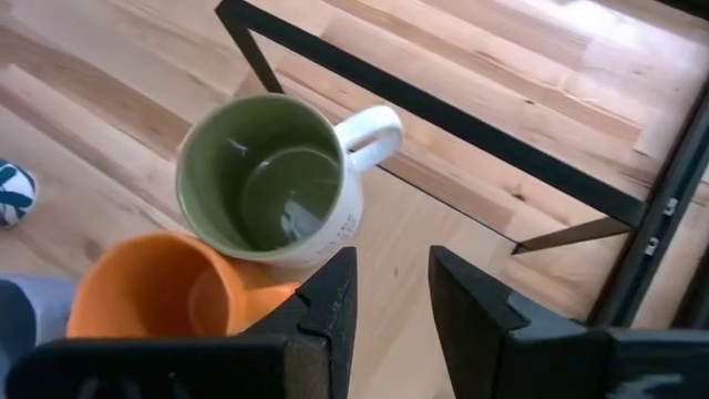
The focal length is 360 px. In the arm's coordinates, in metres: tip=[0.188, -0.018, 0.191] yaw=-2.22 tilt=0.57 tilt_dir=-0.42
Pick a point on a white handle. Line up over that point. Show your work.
White handle: pixel (374, 122)
Spot straight below the gripper: (407, 266)
Gap right in the image ≈ -0.015 m
Gap up in the image ≈ 0.081 m
Image right, in the arm's axes = (cos(yaw), sin(yaw)) = (cos(-2.22), sin(-2.22)) = (-0.605, -0.797)
Image up, in the arm's axes = (-sin(yaw), cos(yaw)) = (0.797, -0.605)
Move = gap right · image right + gap up · image up = -0.015 · (-0.605, -0.797) + 0.081 · (0.797, -0.605) = (0.074, -0.037) m
New position = tip + move = (0.188, -0.018) + (0.074, -0.037) = (0.262, -0.055) m
Length of the move = √(0.074² + (-0.037)²) = 0.083 m
Lined up to begin with (within 0.02 m)? 0.083 ≥ 0.02, so no
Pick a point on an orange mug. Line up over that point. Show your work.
Orange mug: pixel (163, 289)
Spot straight below the gripper: (407, 266)
Gap right in the image ≈ -0.161 m
Gap up in the image ≈ -0.015 m
Image right, in the arm's axes = (cos(yaw), sin(yaw)) = (cos(-2.22), sin(-2.22)) = (-0.605, -0.797)
Image up, in the arm's axes = (-sin(yaw), cos(yaw)) = (0.797, -0.605)
Move = gap right · image right + gap up · image up = -0.161 · (-0.605, -0.797) + (-0.015) · (0.797, -0.605) = (0.085, 0.137) m
New position = tip + move = (0.188, -0.018) + (0.085, 0.137) = (0.273, 0.119) m
Length of the move = √(0.085² + 0.137²) = 0.161 m
Lined up to begin with (within 0.02 m)? 0.161 ≥ 0.02, so no
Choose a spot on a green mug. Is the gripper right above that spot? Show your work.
Green mug: pixel (271, 164)
Spot straight below the gripper: (407, 266)
Gap right in the image ≈ -0.104 m
Gap up in the image ≈ 0.079 m
Image right, in the arm's axes = (cos(yaw), sin(yaw)) = (cos(-2.22), sin(-2.22)) = (-0.605, -0.797)
Image up, in the arm's axes = (-sin(yaw), cos(yaw)) = (0.797, -0.605)
Move = gap right · image right + gap up · image up = -0.104 · (-0.605, -0.797) + 0.079 · (0.797, -0.605) = (0.126, 0.035) m
New position = tip + move = (0.188, -0.018) + (0.126, 0.035) = (0.314, 0.017) m
Length of the move = √(0.126² + 0.035²) = 0.131 m
Lined up (within 0.02 m)? 0.131 ≥ 0.02, so no
